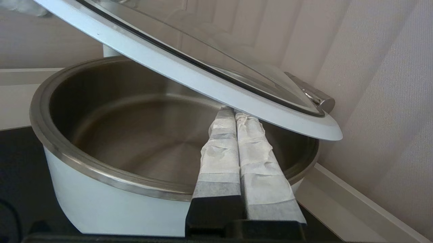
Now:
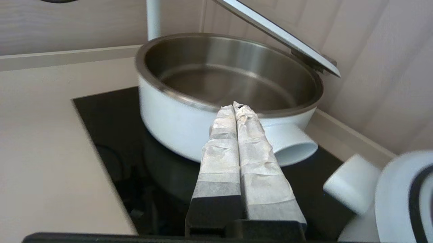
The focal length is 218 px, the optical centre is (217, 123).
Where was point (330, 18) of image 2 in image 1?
[324, 45]
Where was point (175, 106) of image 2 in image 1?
[67, 172]
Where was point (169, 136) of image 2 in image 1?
[70, 213]
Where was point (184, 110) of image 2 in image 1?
[79, 180]
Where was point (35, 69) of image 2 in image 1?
out of view
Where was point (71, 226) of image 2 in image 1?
out of view
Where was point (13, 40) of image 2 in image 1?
out of view
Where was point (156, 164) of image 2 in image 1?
out of view
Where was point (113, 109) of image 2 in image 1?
[15, 153]
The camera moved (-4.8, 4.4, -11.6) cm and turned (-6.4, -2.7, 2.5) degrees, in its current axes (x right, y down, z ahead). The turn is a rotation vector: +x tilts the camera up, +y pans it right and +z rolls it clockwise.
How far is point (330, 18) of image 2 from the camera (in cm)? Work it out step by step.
Match in image 1: (324, 45)
Lens distortion: small
Corrected for the turn = (324, 45) rotated by (6.4, 2.7, -2.5) degrees = (339, 9)
Shift in x = 339 − 330 = 9 px, too small to triangulate
Estimated depth ≈ 44.1 cm
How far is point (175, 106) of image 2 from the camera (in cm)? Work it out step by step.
Match in image 1: (67, 172)
Lens distortion: small
Corrected for the turn = (67, 172) rotated by (6.4, 2.7, -2.5) degrees = (86, 152)
Shift in x = 86 − 175 = -89 px
Pixels from centre = 86 − 217 = -131 px
Depth = (focal length × move right − pixels from centre × move ahead) / shift = (218 × (-4.8) − (-131) × (-11.6)) / (-89) = (-1046.4 − 1519.6) / (-89) = -2566 / (-89) = 28.8 cm
